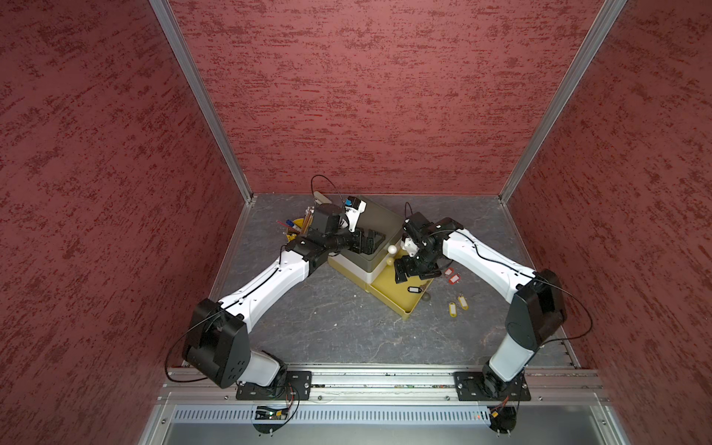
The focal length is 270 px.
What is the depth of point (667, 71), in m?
0.601
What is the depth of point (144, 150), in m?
0.685
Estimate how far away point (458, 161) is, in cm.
112.9
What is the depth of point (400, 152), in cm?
109.4
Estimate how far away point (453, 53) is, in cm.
81.0
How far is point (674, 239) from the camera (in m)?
0.586
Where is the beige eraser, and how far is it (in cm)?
(317, 197), 118.4 cm
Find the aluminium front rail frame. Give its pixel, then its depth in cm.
(340, 395), 74.4 cm
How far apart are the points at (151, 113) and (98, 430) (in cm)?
74.0
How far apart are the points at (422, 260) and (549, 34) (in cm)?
75.2
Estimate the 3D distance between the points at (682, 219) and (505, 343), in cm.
45.9
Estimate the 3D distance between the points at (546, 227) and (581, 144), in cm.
30.3
